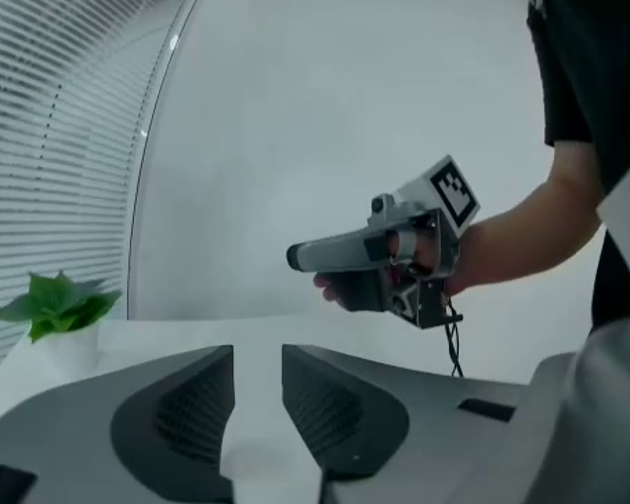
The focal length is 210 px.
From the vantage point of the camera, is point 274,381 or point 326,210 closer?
point 274,381

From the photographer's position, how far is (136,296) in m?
0.573

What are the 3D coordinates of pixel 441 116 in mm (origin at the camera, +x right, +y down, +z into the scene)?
(445, -439, 601)

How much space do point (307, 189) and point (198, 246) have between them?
39.0 cm

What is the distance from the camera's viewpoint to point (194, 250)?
0.590 metres

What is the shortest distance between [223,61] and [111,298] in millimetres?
812

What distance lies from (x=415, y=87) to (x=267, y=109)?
0.507 meters

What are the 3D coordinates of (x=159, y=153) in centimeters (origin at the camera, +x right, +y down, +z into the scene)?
(-49.5, -32.8, 51.6)

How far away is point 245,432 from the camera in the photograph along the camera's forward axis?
8.20 inches

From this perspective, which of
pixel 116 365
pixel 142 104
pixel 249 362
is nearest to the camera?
pixel 116 365

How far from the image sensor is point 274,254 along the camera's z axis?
24.81 inches

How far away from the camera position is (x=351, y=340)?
1.686 feet

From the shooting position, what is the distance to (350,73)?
57.2cm

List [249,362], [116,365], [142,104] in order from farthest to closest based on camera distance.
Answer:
[142,104] > [249,362] > [116,365]

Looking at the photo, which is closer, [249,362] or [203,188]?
[249,362]

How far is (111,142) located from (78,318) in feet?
1.836

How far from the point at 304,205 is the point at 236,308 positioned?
398 mm

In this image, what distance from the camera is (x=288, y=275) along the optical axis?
25.23 inches

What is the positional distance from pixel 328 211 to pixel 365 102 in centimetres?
37.9

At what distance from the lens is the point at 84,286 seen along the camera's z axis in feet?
0.517

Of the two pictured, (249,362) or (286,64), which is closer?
(249,362)

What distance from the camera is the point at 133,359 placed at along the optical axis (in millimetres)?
234

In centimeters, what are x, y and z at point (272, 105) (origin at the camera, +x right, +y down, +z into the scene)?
(-11.5, -47.0, 57.1)
